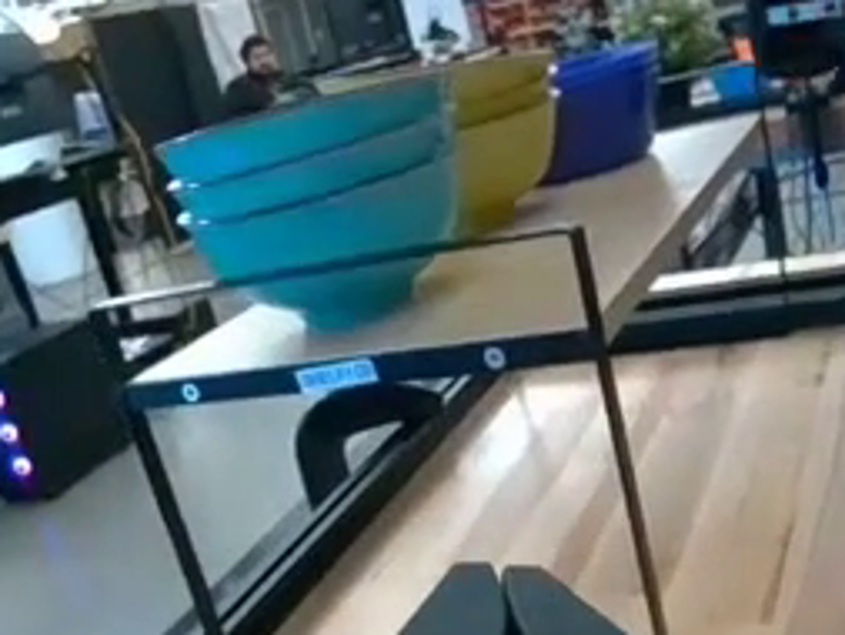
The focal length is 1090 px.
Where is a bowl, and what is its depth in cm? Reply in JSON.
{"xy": [389, 155], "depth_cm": 39.7}
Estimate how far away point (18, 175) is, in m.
3.779
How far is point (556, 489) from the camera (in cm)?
59.2
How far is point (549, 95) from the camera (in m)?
0.524
